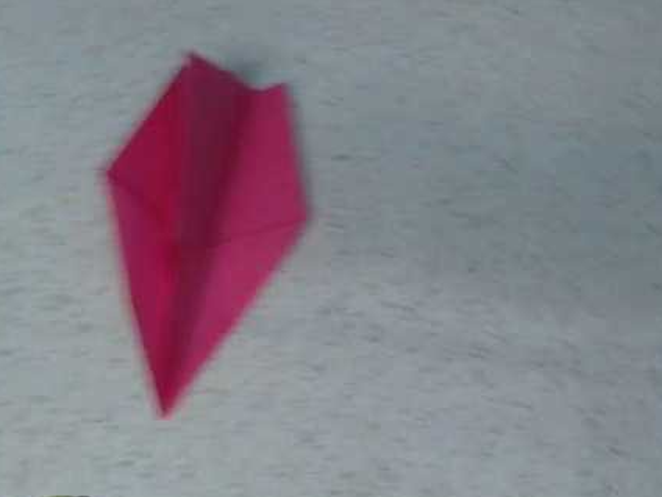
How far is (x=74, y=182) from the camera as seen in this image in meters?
0.378

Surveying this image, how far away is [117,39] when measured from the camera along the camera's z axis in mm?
415

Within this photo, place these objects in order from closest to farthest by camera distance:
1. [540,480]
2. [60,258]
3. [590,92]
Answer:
[540,480]
[60,258]
[590,92]

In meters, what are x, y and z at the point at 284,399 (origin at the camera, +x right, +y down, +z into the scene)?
(-0.024, 0.080, 0.323)

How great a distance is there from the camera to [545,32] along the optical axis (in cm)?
40.2

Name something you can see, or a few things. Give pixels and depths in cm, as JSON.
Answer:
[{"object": "paper plane", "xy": [202, 221], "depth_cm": 34.4}]

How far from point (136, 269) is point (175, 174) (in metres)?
0.056

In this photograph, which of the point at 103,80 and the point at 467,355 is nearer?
the point at 467,355

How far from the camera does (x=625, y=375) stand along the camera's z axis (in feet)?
1.037

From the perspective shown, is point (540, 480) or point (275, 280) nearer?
point (540, 480)

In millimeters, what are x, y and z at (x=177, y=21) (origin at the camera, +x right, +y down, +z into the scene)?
(-99, -146, 419)

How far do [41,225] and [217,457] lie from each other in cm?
17.1

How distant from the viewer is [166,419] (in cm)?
32.2

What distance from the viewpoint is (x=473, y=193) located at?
0.362m

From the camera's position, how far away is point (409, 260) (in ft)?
1.142

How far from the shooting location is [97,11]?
1.392ft

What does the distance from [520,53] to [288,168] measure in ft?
0.557

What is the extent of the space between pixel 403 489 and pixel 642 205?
0.217 meters
